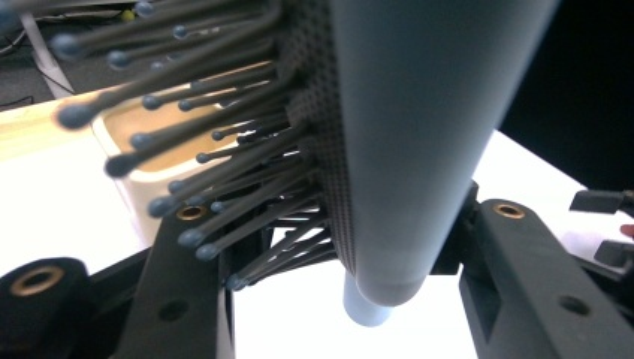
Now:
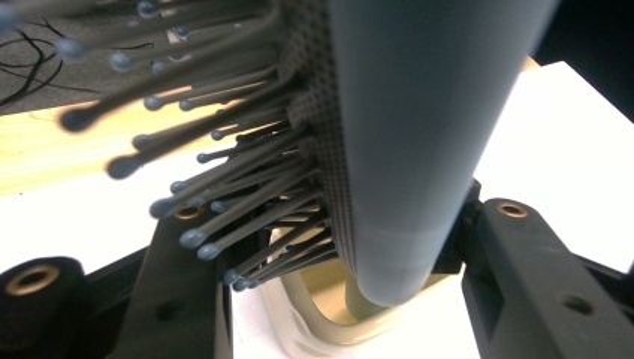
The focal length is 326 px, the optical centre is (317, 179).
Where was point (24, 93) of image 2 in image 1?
out of view
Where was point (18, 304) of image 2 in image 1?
on the gripper
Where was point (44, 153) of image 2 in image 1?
out of view
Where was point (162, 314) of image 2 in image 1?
on the gripper
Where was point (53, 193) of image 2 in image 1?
out of view
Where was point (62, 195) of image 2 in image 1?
out of view
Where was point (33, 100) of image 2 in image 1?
out of view
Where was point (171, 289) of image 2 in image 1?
on the gripper
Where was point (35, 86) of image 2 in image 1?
out of view
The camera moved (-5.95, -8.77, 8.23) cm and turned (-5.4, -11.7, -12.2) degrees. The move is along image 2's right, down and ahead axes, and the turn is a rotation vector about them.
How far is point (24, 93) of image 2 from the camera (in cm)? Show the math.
Match in image 1: out of view, so can't triangulate
Estimated depth ≈ 109.9 cm
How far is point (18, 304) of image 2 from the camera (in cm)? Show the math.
Match in image 1: it moves with the camera, so can't triangulate
Estimated depth ≈ 5.4 cm
